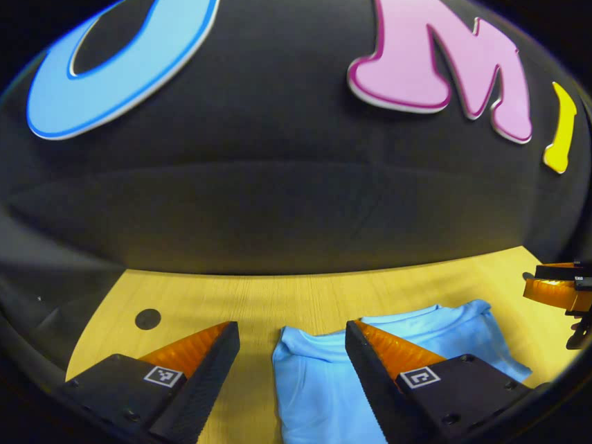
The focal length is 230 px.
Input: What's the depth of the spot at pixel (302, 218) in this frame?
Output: 26.2 cm
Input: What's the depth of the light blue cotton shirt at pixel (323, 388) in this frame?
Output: 19.3 cm
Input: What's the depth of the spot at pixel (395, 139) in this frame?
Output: 19.2 cm
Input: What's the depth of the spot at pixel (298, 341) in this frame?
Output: 25.9 cm
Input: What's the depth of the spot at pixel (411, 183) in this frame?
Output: 23.0 cm
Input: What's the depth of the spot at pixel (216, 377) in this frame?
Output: 8.1 cm
